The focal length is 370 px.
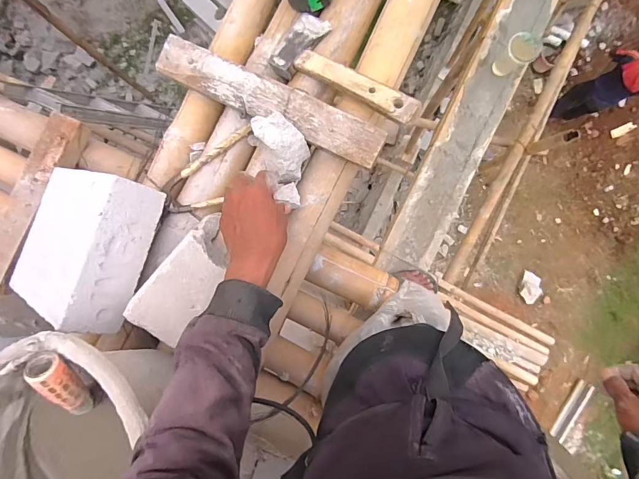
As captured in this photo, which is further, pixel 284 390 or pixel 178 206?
pixel 284 390

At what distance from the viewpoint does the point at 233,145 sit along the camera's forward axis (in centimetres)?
56.1

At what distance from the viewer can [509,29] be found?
1201 millimetres

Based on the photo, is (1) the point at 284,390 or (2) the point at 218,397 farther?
(1) the point at 284,390

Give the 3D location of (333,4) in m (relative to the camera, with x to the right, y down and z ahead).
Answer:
(0.021, -0.351, 0.546)

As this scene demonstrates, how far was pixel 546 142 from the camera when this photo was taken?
2.020m

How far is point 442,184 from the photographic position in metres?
1.238

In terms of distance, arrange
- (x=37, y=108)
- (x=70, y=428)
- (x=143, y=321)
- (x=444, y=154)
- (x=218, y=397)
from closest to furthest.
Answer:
(x=218, y=397)
(x=143, y=321)
(x=70, y=428)
(x=444, y=154)
(x=37, y=108)

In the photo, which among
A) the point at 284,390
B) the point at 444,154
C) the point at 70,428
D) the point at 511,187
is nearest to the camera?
the point at 70,428

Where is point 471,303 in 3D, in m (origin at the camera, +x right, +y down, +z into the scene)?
(0.900, 0.375, 2.187)

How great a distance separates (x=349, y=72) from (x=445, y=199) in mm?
826

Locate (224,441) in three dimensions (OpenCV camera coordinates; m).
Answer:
(-0.081, 0.174, 0.331)

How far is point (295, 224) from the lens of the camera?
0.540 m

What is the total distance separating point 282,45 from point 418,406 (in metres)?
0.506

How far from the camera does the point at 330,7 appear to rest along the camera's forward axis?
546 millimetres

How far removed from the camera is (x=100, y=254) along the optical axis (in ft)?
1.555

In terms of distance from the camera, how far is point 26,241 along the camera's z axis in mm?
596

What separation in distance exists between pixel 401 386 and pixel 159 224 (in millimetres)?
396

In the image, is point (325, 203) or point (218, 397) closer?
point (218, 397)

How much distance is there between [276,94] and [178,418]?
0.404m

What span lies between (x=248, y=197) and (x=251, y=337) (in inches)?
6.15

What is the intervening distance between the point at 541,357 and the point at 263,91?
228.2 centimetres

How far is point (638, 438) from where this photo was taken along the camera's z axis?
1.328 ft
